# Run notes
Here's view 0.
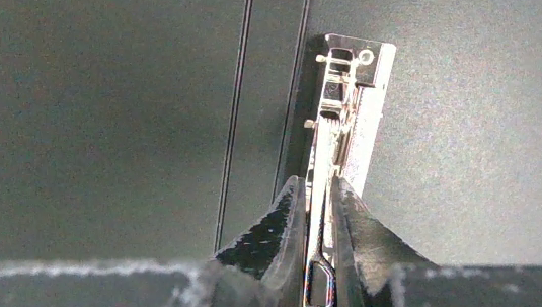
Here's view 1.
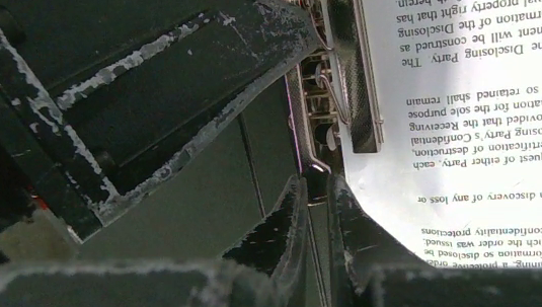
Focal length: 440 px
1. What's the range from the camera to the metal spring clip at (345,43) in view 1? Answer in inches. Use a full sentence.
From where the picture was taken, the metal spring clip at (345,43) in view 1 is about 5.3 in away.
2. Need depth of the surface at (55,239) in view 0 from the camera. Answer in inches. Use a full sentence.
The depth of the surface at (55,239) in view 0 is 8.4 in.
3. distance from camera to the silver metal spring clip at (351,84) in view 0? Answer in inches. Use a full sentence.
The image puts the silver metal spring clip at (351,84) in view 0 at a depth of 8.2 in.
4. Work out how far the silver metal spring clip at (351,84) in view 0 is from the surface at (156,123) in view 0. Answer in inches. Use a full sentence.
Measured point to point, the silver metal spring clip at (351,84) in view 0 and the surface at (156,123) in view 0 are 3.8 in apart.
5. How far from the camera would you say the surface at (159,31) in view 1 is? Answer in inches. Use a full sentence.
The camera depth at the surface at (159,31) in view 1 is 4.0 in.
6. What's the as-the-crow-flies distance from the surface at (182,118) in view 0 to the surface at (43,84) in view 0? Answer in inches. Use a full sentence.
The distance from the surface at (182,118) in view 0 to the surface at (43,84) in view 0 is 2.4 in.
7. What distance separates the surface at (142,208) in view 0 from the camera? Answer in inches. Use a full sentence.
The range from the camera to the surface at (142,208) in view 0 is 9.0 in.
